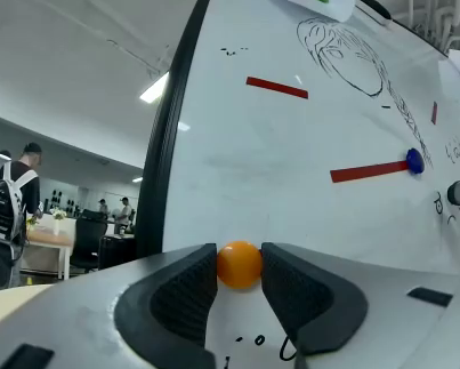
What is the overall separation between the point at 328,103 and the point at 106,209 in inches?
156.23

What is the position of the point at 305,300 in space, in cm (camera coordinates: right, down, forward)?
(3.4, 5.5, 7.1)

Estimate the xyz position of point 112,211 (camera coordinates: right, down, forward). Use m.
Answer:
(-2.360, 0.606, 3.133)

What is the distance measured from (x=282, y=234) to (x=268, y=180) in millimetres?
40

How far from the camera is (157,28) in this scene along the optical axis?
5.777ft

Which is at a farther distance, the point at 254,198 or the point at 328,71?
the point at 328,71

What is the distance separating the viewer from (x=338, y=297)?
0.050m

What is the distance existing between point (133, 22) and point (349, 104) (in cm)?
301.4

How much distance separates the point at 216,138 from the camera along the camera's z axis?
132 mm

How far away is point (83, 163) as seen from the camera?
10.009 feet

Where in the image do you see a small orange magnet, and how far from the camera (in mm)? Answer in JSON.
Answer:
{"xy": [239, 264], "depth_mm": 118}

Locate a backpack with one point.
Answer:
[11, 200]

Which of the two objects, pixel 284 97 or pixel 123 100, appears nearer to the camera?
pixel 284 97

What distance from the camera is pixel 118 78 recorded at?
223.7 cm

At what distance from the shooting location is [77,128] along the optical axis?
2.305 meters

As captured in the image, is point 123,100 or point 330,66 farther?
point 123,100

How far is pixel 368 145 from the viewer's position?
13.8 cm

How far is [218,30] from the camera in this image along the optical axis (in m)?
0.167

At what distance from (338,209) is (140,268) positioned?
138 mm
